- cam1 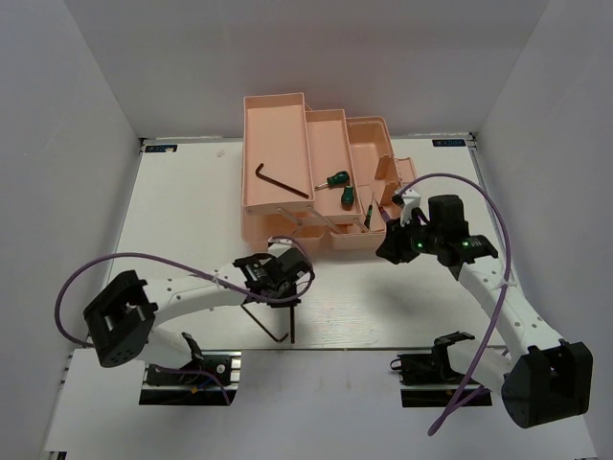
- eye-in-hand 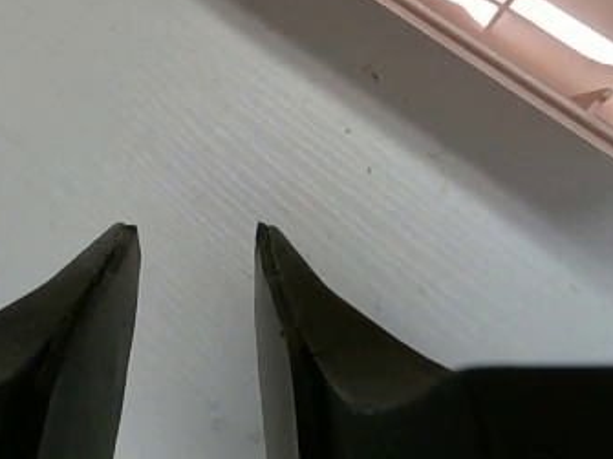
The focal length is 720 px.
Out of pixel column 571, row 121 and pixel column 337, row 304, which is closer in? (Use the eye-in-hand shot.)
pixel column 337, row 304
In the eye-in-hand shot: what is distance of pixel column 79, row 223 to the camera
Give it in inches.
11.7
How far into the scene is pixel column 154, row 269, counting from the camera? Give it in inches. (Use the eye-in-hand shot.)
11.5
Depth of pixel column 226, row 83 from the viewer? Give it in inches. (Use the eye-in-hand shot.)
11.0
